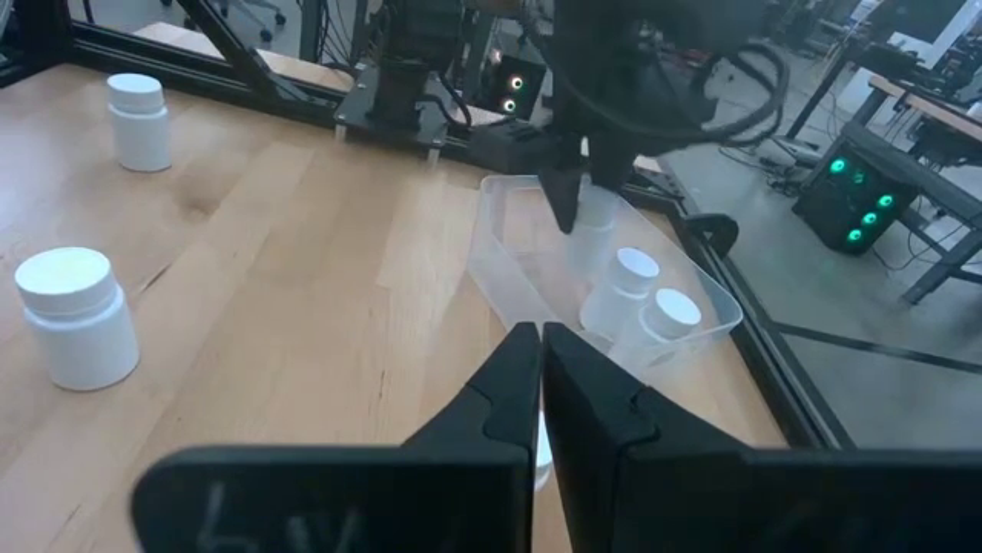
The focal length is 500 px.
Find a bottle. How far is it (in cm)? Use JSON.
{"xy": [619, 297], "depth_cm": 38.4}
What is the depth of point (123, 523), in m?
0.04
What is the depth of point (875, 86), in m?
3.12
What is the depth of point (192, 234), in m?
0.38
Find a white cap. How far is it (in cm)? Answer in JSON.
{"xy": [134, 89], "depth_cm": 38.0}
